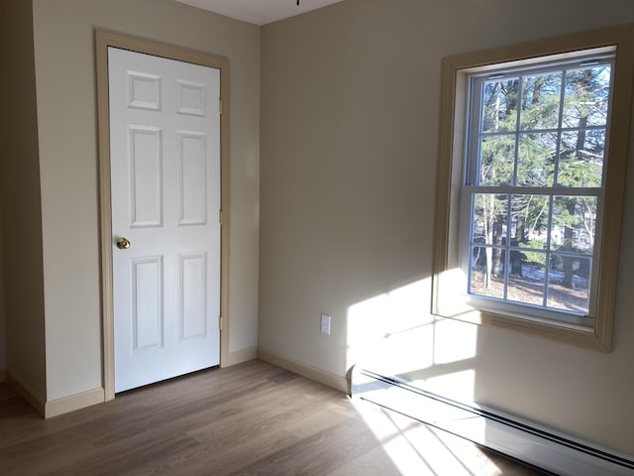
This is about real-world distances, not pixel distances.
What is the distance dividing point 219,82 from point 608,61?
2.30m

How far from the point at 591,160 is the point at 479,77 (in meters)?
0.72

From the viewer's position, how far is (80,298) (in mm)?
3025

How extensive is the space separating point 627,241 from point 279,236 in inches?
86.8

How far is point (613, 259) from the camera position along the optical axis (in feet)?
7.48

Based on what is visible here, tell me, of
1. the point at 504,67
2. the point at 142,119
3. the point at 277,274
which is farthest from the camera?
the point at 277,274

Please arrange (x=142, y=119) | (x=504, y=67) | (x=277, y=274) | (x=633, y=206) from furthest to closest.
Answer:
(x=277, y=274) > (x=142, y=119) > (x=504, y=67) > (x=633, y=206)

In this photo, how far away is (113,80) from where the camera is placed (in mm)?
3031

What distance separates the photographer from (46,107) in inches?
110

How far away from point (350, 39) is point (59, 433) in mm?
2763

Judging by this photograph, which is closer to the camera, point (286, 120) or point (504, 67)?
point (504, 67)

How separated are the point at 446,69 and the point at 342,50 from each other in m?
0.76

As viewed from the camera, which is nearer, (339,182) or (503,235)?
(503,235)

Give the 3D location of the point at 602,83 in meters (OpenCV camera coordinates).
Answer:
(1.30, -0.70, 2.39)

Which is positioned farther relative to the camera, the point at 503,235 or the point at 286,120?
the point at 286,120

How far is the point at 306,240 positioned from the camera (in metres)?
3.59

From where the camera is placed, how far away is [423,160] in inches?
114

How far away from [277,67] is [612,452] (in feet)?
9.75

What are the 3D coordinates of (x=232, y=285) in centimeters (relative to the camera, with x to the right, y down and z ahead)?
(-61, 34, 379)

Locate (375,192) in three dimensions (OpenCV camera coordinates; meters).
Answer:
(0.35, -0.27, 3.14)

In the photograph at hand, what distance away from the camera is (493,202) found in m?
2.78

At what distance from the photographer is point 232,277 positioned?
3.78 meters

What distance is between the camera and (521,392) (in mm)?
2605
